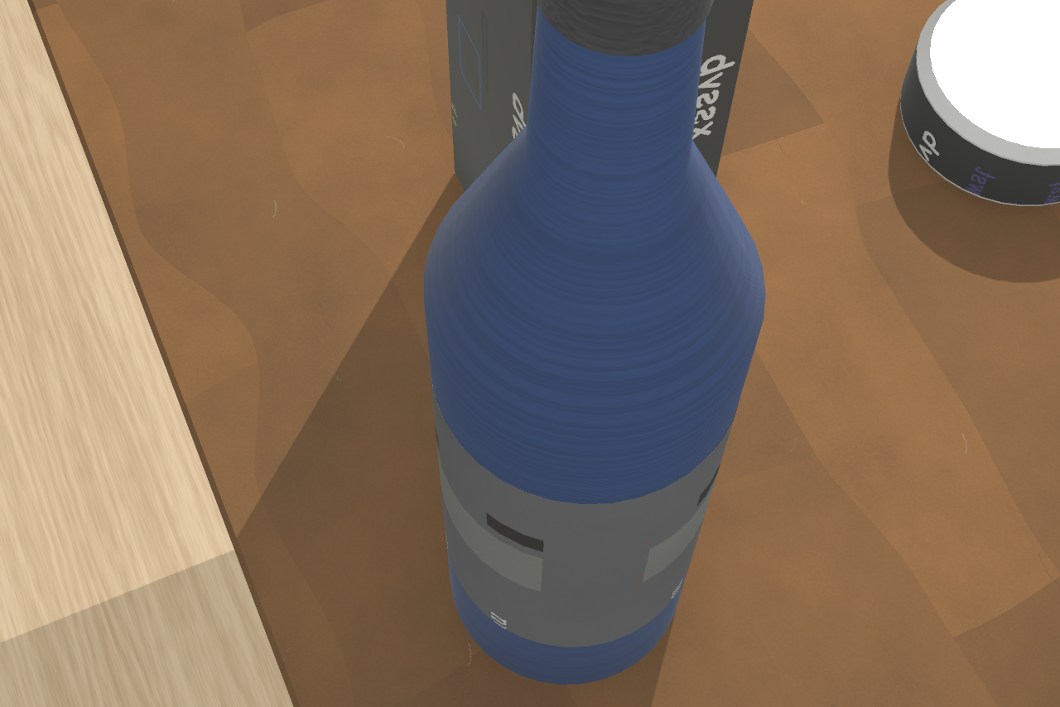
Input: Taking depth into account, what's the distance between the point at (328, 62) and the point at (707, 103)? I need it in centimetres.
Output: Just about 18.5 centimeters.
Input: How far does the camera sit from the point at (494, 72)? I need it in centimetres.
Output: Approximately 46.9 centimeters.
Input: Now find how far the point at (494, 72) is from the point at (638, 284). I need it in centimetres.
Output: They're about 18.5 centimeters apart.
